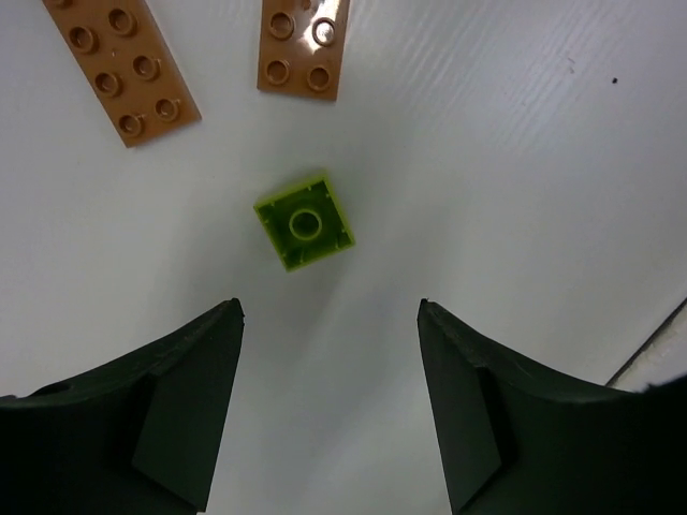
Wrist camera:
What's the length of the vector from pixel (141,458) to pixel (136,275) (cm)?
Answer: 13.8
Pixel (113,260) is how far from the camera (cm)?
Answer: 19.5
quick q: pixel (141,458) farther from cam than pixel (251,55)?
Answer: no
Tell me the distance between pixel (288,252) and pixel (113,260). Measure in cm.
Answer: 8.6
